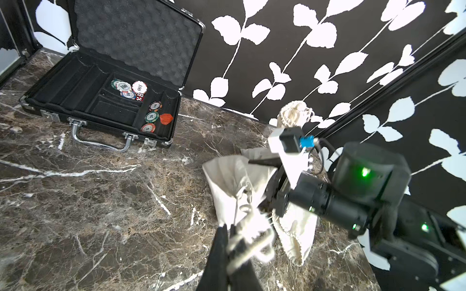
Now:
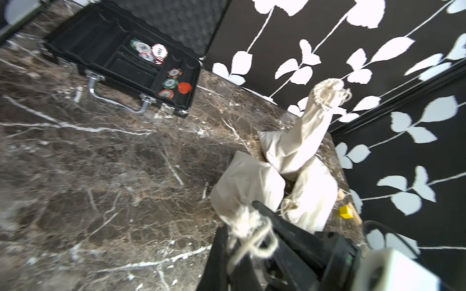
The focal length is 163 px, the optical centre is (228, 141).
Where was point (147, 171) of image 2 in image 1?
[134, 206]
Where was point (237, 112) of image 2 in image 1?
[220, 133]
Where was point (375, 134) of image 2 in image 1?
[352, 136]
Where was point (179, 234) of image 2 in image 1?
[169, 265]
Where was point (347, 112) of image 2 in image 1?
[324, 119]
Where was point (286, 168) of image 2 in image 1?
hidden
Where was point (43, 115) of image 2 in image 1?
[27, 167]
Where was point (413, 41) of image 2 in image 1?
[366, 54]
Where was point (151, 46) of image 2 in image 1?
[131, 84]
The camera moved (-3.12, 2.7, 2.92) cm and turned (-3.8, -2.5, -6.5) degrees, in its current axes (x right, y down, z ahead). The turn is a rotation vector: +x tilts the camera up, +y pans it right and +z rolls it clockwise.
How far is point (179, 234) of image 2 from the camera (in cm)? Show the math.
In image 1: (169, 265)
Lens distortion: small, but non-square pixels can throw off triangulation
Depth ≈ 31.4 cm
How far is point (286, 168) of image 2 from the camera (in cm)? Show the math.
In image 1: hidden, so can't triangulate
Depth ≈ 45.9 cm
